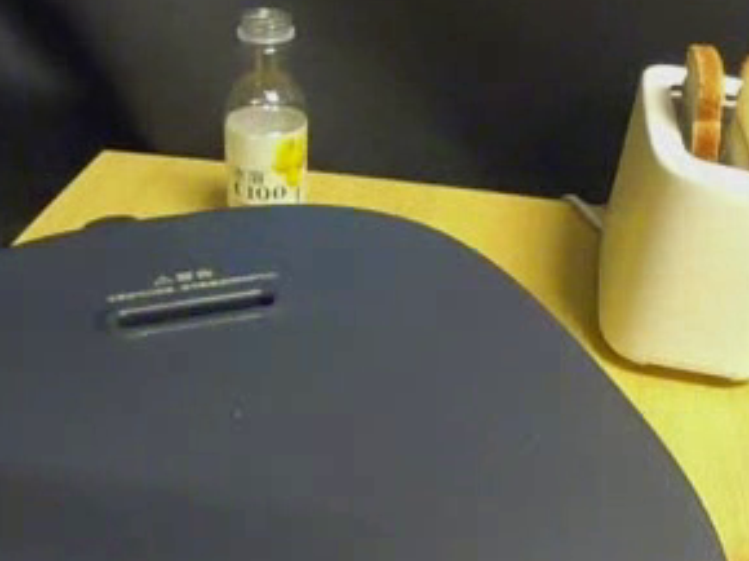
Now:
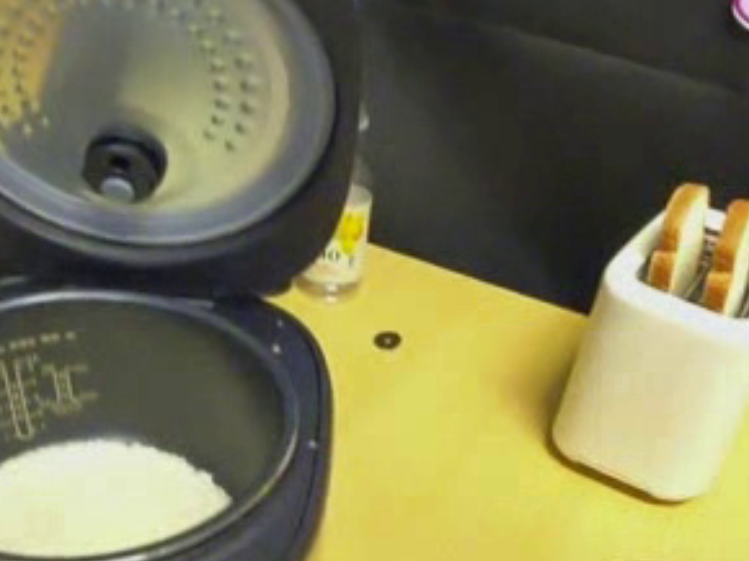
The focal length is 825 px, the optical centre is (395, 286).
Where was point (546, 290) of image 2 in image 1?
[492, 180]
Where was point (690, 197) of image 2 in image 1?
[709, 62]
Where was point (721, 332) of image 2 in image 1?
out of view
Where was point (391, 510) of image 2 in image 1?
hidden
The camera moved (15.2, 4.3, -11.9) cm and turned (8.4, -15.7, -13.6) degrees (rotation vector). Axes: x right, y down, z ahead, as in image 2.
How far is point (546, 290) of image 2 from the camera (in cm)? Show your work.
Same point in image 1: (492, 180)
Lens distortion: too large to triangulate
Depth by eye: about 85.7 cm
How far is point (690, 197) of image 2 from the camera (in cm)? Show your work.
Same point in image 1: (709, 62)
Lens distortion: too large to triangulate
Depth by eye: about 55.0 cm
